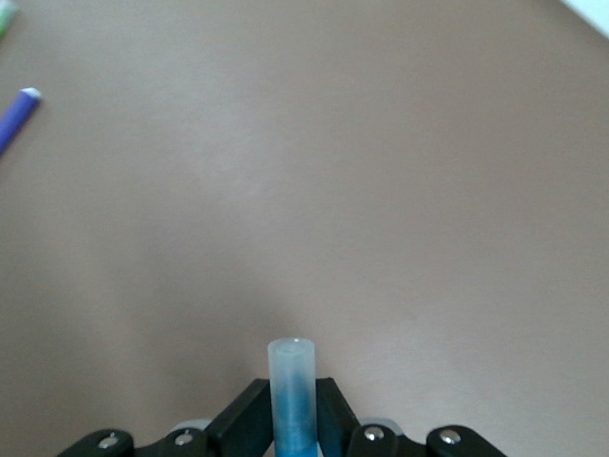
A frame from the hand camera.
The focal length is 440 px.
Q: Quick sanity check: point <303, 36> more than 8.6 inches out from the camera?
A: yes
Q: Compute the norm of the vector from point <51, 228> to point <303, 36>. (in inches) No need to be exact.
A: It's about 12 inches.
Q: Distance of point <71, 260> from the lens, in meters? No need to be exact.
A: Roughly 0.38 meters from the viewpoint.
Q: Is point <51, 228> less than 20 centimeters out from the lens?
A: no
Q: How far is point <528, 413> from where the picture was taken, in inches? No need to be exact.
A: Point <528, 413> sits about 12 inches away.
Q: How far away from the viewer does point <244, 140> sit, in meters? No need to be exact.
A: I'd say 0.40 meters.
